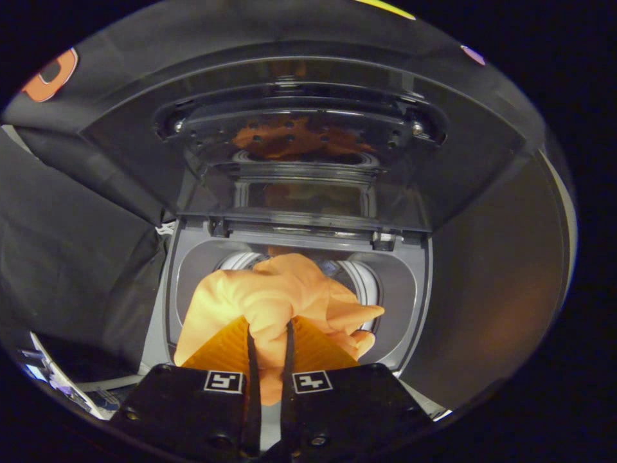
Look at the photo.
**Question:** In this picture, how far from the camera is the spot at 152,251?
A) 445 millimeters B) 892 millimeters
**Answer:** B

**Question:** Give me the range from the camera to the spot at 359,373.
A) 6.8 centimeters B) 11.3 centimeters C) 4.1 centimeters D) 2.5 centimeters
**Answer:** A

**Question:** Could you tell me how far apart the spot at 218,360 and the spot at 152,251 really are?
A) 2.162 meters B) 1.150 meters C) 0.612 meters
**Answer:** B

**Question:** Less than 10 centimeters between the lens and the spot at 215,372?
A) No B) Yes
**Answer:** B

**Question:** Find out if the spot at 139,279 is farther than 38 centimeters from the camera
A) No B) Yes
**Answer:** B

